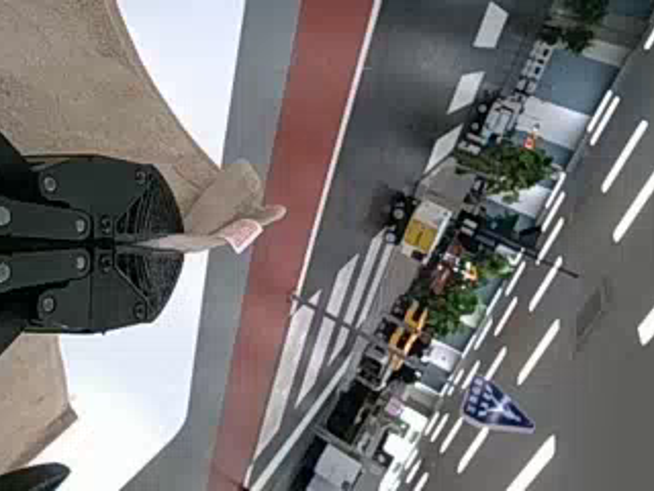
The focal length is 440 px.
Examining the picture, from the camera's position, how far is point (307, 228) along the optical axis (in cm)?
343.2

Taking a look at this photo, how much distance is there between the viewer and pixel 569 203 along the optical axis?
998.0cm

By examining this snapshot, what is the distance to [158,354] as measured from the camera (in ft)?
2.134

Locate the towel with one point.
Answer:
(72, 70)

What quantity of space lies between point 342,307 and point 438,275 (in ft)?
21.544

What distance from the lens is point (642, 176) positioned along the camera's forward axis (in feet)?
19.327

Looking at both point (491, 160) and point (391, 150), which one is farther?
point (491, 160)

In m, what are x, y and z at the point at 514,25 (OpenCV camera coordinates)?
(3.426, -4.028, 7.998)

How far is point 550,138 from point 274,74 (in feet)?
43.851

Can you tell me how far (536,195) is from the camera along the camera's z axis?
1330.7 centimetres

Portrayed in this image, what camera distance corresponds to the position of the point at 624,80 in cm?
1076.6

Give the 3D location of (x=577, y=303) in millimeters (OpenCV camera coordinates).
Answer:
(3452, 805, 6036)

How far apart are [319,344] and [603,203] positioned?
5271 mm

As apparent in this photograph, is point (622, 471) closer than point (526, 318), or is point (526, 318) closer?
point (622, 471)

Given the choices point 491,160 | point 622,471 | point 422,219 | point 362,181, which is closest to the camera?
point 622,471

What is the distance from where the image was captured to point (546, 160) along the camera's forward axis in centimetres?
897.4

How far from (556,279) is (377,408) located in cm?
471.5

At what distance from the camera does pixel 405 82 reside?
3.980 m
